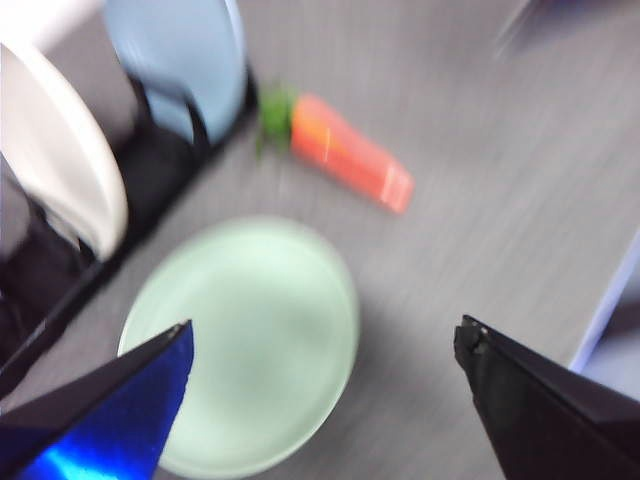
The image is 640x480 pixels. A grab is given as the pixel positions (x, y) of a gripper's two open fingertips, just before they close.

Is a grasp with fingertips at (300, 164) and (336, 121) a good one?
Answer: Yes

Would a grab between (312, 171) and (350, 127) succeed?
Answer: Yes

